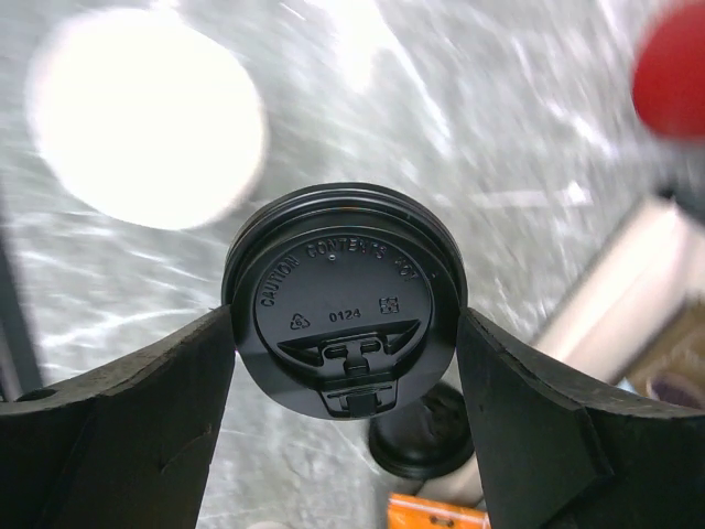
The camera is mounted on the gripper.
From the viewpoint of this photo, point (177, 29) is 27 centimetres away.
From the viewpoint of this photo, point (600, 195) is 34 centimetres away.
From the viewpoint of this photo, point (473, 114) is 31 centimetres away.
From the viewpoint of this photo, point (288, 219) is 14 centimetres away.
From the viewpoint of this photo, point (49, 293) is 31 centimetres away.
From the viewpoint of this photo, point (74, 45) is 27 centimetres away.
